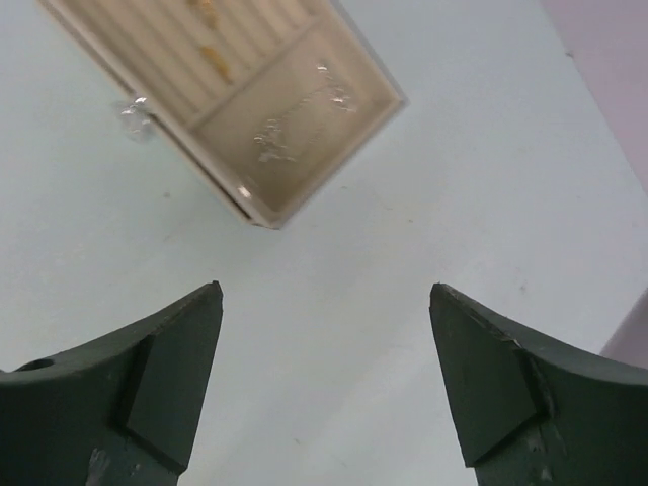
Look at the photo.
(1) What direction, left or right, puts the gripper in line with the beige tray at column 266, row 90?
Solution: Left
(2) What's the along-axis gap between the gripper tips and the beige tray at column 266, row 90?
Solution: 0.175 meters
